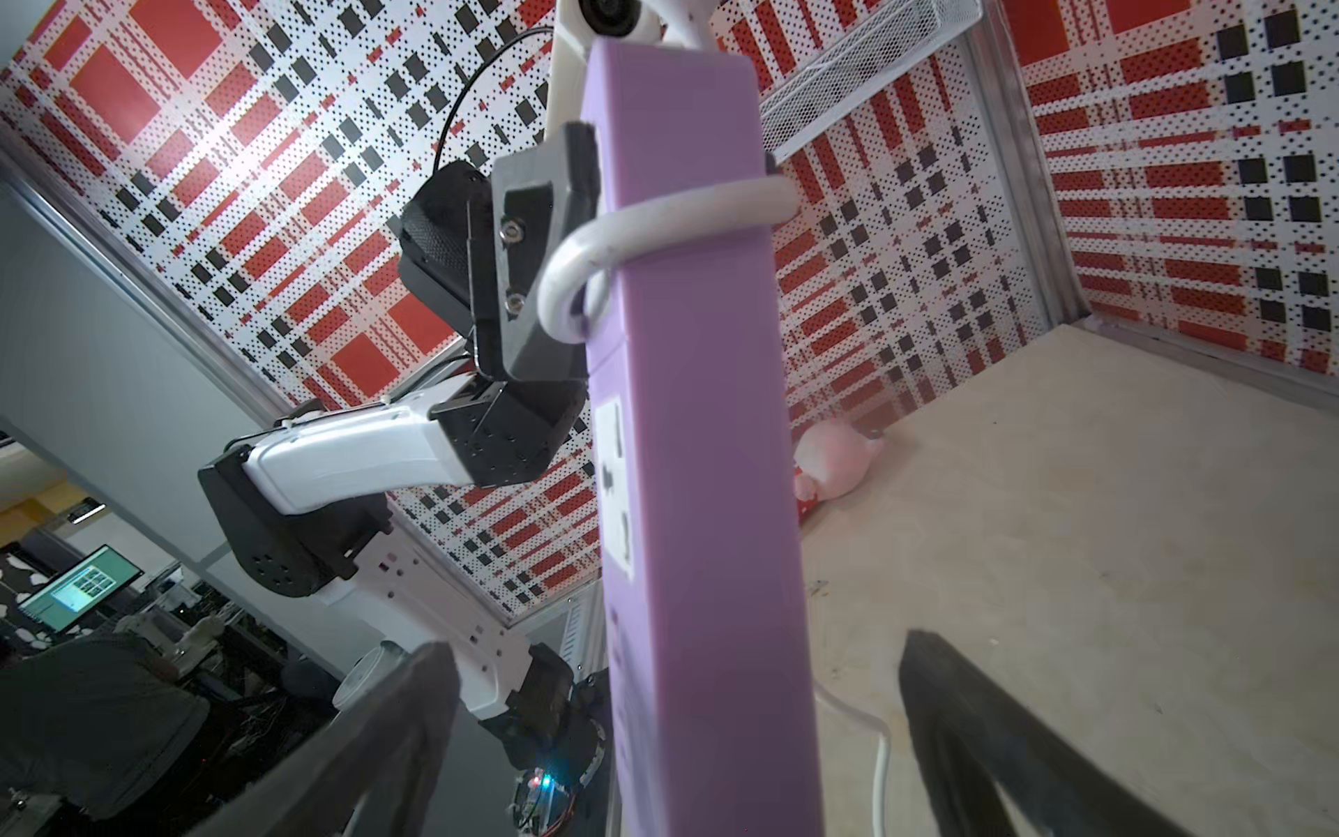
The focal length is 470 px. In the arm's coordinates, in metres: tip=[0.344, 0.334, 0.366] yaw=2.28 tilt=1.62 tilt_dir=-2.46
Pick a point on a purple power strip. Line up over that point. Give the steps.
Purple power strip: at (699, 530)
Spot straight below the gripper: below the picture
Error right in the picture ≈ 0.021 m
Error up in the picture ≈ 0.001 m
Picture right, in the arm's axes = (cos(yaw), sin(yaw)) = (cos(2.28), sin(2.28)) = (-0.651, 0.759)
Picture up, in the arm's axes = (-sin(yaw), cos(yaw)) = (-0.759, -0.651)
Move = error right × picture right + error up × picture up = 0.021 × (-0.651, 0.759) + 0.001 × (-0.759, -0.651) = (-0.014, 0.015) m
Target = tip + move = (0.344, 0.334) + (-0.014, 0.015) = (0.330, 0.349) m
Distance to move = √((-0.014)² + 0.015²) = 0.021 m
Lined up before the move (within 0.02 m)? 0.021 ≥ 0.02, so no
